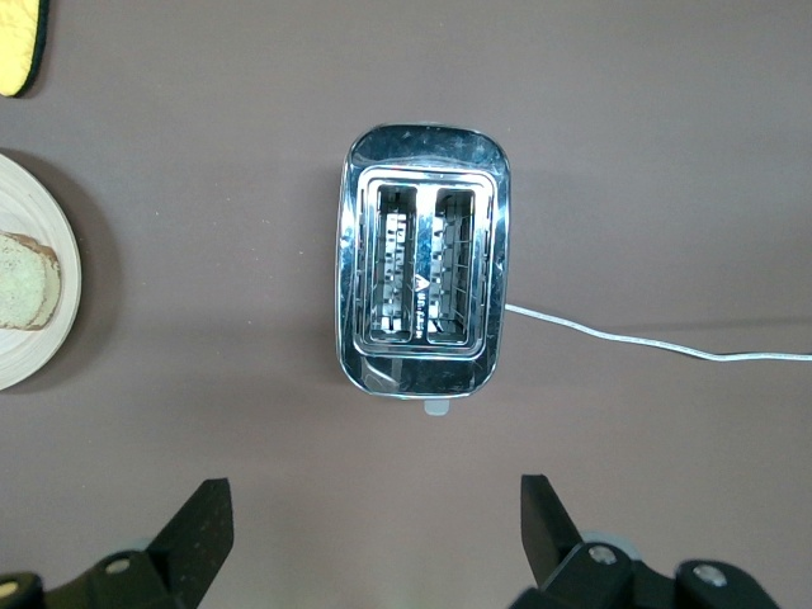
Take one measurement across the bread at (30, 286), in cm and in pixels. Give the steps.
Real size: about 11.1 cm
Edge pixels: (30, 237), (30, 330)
Apparent size = 330 - 237 = 93 px
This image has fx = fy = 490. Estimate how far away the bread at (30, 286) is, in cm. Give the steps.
Depth = focal length * real size / apparent size = 490 * 11.1 / 93 = 58.5 cm
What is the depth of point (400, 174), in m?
0.429
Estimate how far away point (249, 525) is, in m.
0.649
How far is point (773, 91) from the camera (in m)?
0.611
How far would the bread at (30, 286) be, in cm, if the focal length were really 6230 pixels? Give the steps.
Depth = focal length * real size / apparent size = 6230 * 11.1 / 93 = 743.6 cm
